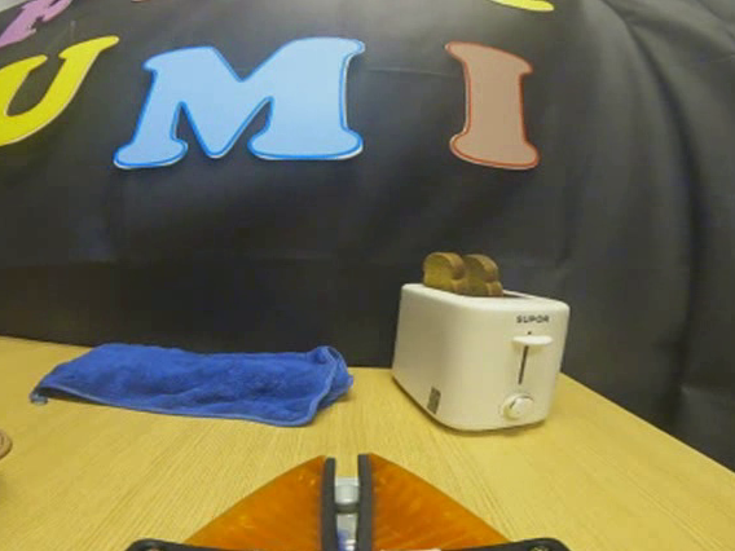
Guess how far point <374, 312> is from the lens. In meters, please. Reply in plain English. In camera coordinates, point <374, 312> has a depth of 0.580 meters.
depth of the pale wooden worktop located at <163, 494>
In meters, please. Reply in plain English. Seen from the camera, the pale wooden worktop located at <163, 494> lies at a depth of 0.207 meters.
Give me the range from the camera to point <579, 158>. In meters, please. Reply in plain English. Seen from the camera, point <579, 158> lies at a depth of 0.581 meters.
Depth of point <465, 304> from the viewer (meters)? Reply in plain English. In camera coordinates, point <465, 304> has a depth of 0.385 meters.
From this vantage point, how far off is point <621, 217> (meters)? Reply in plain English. The estimated depth of point <621, 217> from the camera is 0.563 meters.
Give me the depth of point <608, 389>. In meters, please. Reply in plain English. Point <608, 389> has a depth from the camera of 0.562 meters.
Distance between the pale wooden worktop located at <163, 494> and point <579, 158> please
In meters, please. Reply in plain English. The straight-line distance between the pale wooden worktop located at <163, 494> and point <579, 158> is 0.771 meters.
